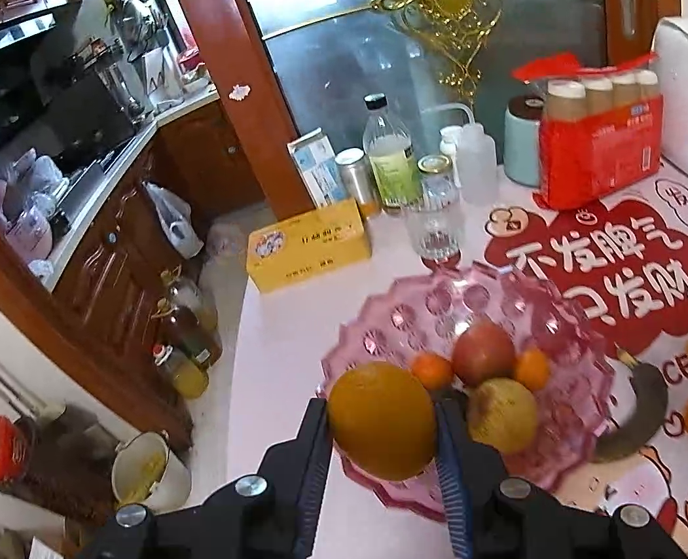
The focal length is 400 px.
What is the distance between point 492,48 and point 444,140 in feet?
0.626

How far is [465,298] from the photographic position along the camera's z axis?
436 mm

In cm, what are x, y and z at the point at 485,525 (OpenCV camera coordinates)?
(2.8, 4.9, 6.6)

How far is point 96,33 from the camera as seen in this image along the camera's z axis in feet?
5.077

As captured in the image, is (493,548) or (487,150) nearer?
(493,548)

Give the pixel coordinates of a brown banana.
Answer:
[633,417]

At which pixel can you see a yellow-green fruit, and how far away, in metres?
[503,414], 0.304 metres

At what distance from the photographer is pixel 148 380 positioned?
129.2 cm

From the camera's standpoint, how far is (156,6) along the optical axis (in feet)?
5.798

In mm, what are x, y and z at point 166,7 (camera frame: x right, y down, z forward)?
(-1076, -1622, 1816)

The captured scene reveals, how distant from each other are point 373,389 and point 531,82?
498mm

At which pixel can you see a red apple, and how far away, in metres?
(484, 354), 0.360 metres

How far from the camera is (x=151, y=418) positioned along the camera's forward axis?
46.22 inches

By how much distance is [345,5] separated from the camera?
524 millimetres

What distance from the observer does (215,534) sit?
0.062 metres

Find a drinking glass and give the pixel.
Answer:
[433, 234]

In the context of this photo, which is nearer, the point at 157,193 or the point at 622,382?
the point at 622,382

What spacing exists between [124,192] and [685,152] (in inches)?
71.06

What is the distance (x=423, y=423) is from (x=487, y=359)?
0.277 metres

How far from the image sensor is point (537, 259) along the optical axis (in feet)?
1.638

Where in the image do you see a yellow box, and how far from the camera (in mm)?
[307, 253], 577 mm

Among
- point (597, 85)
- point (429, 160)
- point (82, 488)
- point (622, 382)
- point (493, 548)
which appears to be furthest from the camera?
point (82, 488)

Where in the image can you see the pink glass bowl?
[380, 326]
